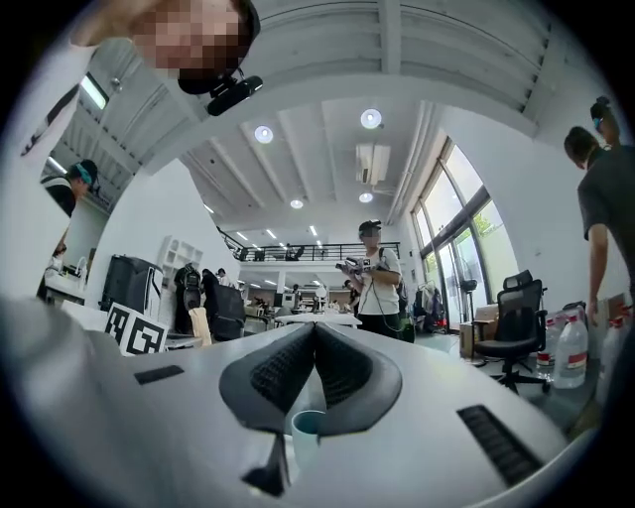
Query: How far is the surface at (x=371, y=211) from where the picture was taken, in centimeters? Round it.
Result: Depth: 648 cm.
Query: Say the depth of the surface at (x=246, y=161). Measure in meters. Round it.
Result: Maybe 5.05 m.
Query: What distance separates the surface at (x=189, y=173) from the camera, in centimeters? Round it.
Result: It's about 279 cm away.
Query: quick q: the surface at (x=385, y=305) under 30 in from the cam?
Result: No.
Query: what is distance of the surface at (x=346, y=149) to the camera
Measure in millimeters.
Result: It's about 4410 mm away.
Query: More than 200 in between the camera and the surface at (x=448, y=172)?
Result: No.
